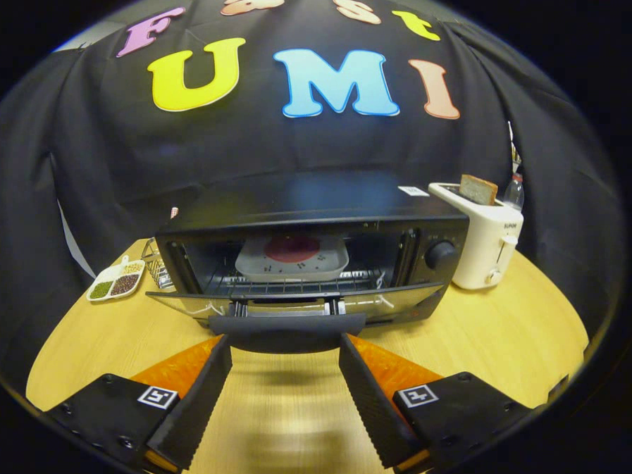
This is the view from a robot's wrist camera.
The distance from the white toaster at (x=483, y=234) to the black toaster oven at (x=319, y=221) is 279 millimetres.
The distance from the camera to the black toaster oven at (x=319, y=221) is 203 millimetres.
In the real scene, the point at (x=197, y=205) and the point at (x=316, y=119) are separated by 495 millimetres, point to point.
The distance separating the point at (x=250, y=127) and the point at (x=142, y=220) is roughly 485 millimetres.
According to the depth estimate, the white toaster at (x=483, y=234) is 295 millimetres from the camera.
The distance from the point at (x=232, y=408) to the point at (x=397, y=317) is 246 millimetres.
